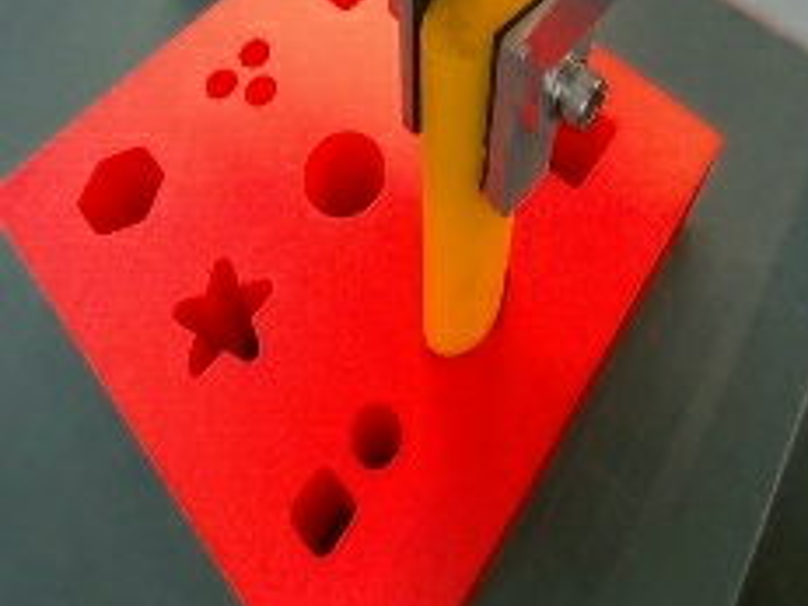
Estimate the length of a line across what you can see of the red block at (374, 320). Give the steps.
Real size ≈ 23.8 cm
Edges: (64, 129), (558, 434)
Size in the image = sqrt((558 - 64)^2 + (434 - 129)^2) = 581 px
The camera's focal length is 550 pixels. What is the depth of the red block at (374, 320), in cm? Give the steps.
Distance from the camera = focal length * real size / size in the image = 550 * 23.8 / 581 = 22.5 cm
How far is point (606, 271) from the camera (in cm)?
21.6
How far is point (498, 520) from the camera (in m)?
0.178
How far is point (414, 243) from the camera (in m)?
0.222
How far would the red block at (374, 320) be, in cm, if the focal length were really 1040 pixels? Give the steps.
Distance from the camera = focal length * real size / size in the image = 1040 * 23.8 / 581 = 42.6 cm
